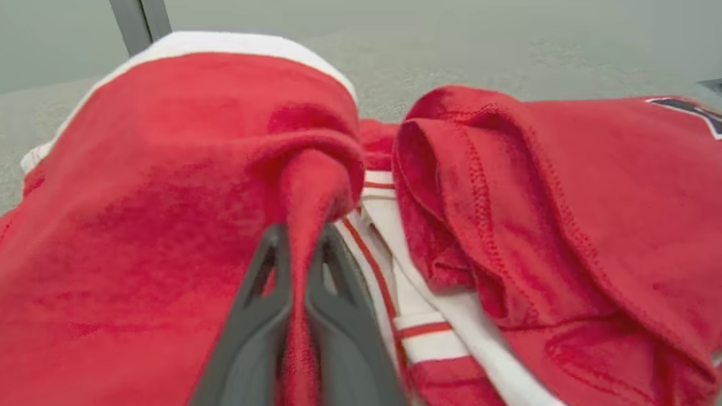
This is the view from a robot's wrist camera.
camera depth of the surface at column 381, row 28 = 16.3 inches
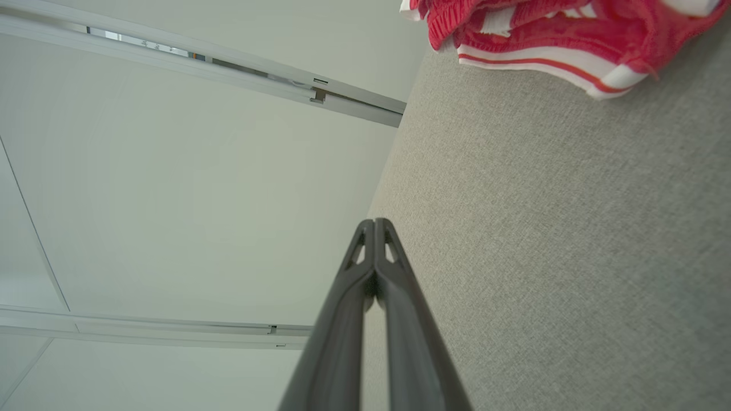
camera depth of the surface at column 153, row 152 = 29.0 inches
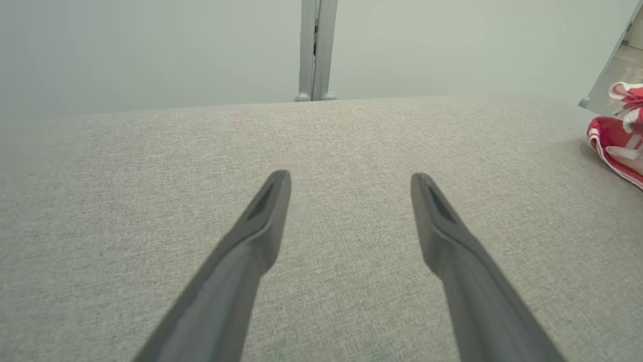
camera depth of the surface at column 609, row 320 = 6.7 inches
